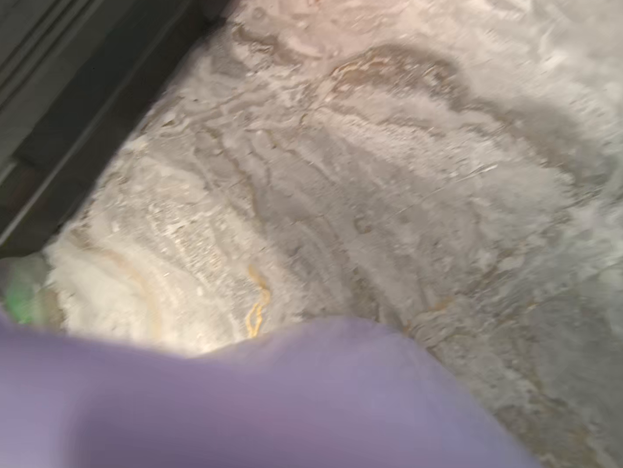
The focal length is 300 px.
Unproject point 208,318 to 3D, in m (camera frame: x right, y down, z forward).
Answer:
(-0.086, 0.066, 0.250)

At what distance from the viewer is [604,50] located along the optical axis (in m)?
0.217

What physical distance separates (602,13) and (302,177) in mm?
267

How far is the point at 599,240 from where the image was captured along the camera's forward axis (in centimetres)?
19.4

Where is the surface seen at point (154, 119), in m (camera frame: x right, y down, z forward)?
(-0.159, -0.108, 0.300)

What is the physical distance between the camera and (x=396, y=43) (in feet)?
0.865

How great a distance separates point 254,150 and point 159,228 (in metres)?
0.110

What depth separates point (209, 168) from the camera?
28.5 cm

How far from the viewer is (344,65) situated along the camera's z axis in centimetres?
28.0

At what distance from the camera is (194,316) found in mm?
251

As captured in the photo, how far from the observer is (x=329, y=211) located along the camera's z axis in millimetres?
266

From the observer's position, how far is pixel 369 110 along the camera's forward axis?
0.270 meters

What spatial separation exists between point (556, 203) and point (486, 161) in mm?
55

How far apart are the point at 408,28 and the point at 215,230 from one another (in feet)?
0.792

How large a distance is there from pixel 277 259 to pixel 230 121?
0.450 feet

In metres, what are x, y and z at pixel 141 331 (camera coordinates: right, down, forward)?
(-0.141, 0.075, 0.248)

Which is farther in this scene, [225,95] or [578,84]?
[225,95]

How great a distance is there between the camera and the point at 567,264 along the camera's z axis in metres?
0.193

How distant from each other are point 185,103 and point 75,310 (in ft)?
0.666

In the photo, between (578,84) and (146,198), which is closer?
(578,84)

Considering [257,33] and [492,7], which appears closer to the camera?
[492,7]
